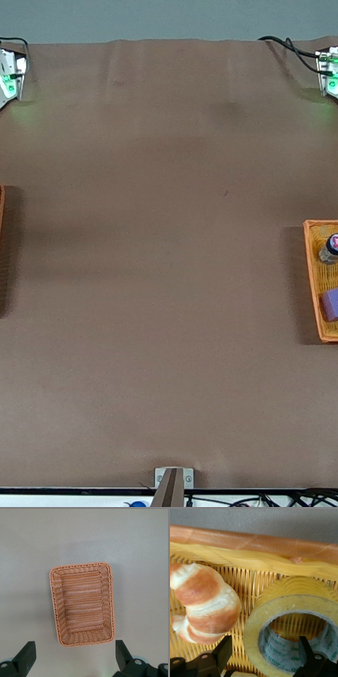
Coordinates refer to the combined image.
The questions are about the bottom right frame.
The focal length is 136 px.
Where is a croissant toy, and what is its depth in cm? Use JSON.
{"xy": [202, 603], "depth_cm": 11.8}
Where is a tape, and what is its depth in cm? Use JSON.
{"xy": [300, 601], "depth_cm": 10.5}
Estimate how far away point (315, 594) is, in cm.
10.6
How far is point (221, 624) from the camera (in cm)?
12.8
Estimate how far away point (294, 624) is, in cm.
17.3
